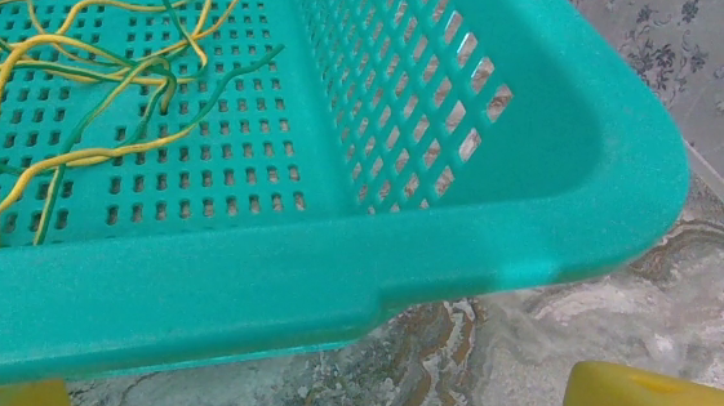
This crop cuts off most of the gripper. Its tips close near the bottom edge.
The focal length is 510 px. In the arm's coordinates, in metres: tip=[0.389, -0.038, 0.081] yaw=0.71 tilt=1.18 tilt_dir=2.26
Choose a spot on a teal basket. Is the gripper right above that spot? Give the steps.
Teal basket: pixel (444, 141)
Going straight down, the gripper lands at: (318, 390)
Gap right in the image ≈ 0.035 m
Gap up in the image ≈ 0.067 m
Image right, in the arm's axes = (cos(yaw), sin(yaw)) = (cos(0.71), sin(0.71)) = (0.758, 0.652)
Image up, in the arm's axes = (-sin(yaw), cos(yaw)) = (-0.652, 0.758)
Move = gap right * image right + gap up * image up = 0.035 * (0.758, 0.652) + 0.067 * (-0.652, 0.758) = (-0.017, 0.074) m
Goal = tip + move = (0.389, -0.038) + (-0.017, 0.074) = (0.372, 0.036) m
Distance to move = sqrt((-0.017)^2 + 0.074^2) = 0.076 m
Lined up (within 0.02 m)? 0.076 >= 0.02, so no
